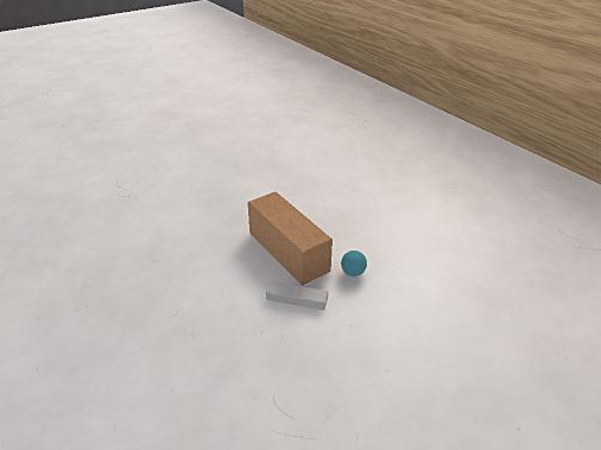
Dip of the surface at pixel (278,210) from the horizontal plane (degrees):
0
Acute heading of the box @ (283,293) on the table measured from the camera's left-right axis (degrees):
14
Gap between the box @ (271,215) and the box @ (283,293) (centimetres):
1
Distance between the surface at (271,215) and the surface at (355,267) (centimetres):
10
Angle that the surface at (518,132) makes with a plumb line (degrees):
0
